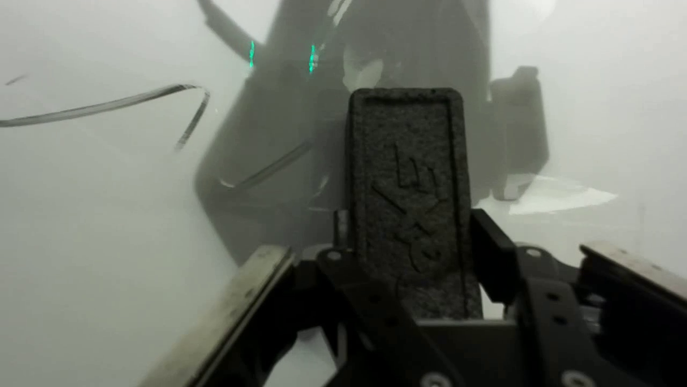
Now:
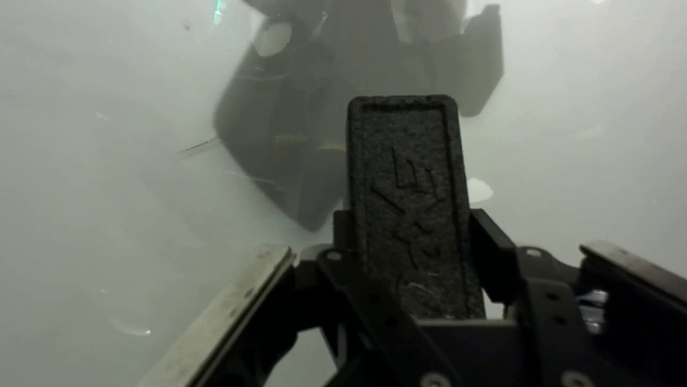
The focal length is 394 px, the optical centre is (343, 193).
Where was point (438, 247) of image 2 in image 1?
moved
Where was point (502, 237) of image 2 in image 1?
on the gripper
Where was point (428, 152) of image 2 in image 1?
moved
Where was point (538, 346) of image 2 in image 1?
on the gripper
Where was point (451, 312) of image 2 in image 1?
moved
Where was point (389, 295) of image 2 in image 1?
on the gripper
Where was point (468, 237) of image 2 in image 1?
on the gripper
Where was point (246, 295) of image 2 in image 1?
on the gripper
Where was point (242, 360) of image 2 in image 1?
on the gripper
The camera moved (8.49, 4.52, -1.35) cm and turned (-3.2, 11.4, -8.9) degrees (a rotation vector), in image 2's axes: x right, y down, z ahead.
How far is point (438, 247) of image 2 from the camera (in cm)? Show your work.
Match in image 1: it moved, so can't triangulate
Depth: about 14.5 cm
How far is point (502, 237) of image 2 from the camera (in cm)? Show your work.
Match in image 1: it moves with the camera, so can't triangulate
Depth: about 13.9 cm
